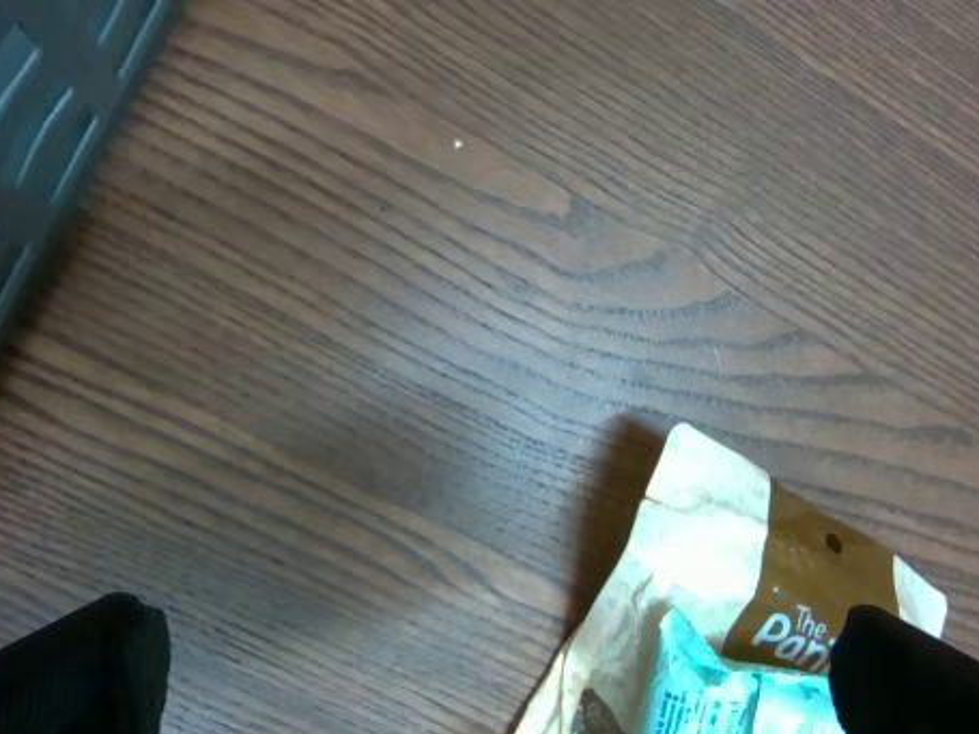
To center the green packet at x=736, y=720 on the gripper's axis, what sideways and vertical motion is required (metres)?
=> The in-plane displacement from the gripper axis to the green packet at x=736, y=720 amounts to 0.070 m to the right and 0.099 m down.
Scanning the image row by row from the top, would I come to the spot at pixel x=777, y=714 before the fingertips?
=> No.
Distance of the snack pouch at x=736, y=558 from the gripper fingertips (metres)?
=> The fingertips are 0.146 m from the snack pouch at x=736, y=558.
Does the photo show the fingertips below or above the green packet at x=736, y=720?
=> The fingertips appear above the green packet at x=736, y=720 in the photo.
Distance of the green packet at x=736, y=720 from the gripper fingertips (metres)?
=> The fingertips are 0.138 m from the green packet at x=736, y=720.
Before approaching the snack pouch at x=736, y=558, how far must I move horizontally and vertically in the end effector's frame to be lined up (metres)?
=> Aligning the claw with the snack pouch at x=736, y=558 in the gripper frame takes 0.077 m to the right and 0.071 m down.
